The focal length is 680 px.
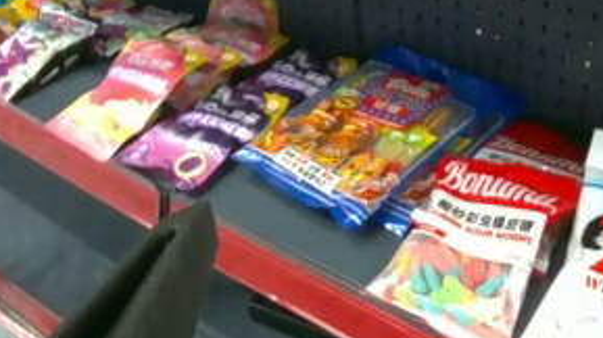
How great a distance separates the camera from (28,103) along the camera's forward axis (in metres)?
0.863

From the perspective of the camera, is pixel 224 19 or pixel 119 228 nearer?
pixel 224 19

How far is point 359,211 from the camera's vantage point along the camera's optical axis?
23.09 inches

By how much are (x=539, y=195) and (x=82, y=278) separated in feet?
2.800

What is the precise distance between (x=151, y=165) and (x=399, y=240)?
0.864ft

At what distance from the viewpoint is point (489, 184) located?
566 mm

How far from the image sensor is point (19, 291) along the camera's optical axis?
1.204 metres

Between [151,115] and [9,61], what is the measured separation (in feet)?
0.762

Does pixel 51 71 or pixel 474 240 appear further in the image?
pixel 51 71

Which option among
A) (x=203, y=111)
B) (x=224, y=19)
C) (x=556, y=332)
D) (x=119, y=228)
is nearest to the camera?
(x=556, y=332)

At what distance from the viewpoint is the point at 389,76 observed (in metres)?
0.739

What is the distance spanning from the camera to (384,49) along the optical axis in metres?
0.773

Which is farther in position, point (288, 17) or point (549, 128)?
point (288, 17)

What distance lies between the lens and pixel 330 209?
1.974 ft

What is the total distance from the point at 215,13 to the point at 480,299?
0.605m

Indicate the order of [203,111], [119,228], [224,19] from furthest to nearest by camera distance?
[119,228] → [224,19] → [203,111]

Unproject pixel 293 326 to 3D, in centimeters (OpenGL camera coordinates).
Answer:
(-1.0, -23.3, -101.1)

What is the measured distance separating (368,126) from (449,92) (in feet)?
0.325

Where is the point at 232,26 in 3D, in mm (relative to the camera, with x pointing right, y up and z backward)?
(-81, 178, -929)

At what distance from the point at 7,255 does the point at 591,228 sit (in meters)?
1.036

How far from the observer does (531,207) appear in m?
0.531

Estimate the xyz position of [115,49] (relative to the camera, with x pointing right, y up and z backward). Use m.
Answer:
(-0.220, 0.143, -0.920)

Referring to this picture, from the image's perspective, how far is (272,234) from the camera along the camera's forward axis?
0.618 metres
